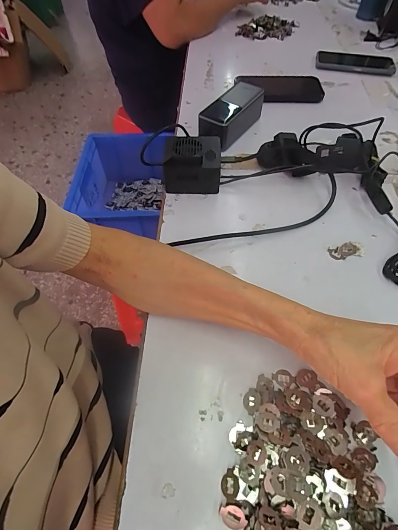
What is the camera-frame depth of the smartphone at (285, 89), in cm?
58.9
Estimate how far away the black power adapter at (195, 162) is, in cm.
41.5
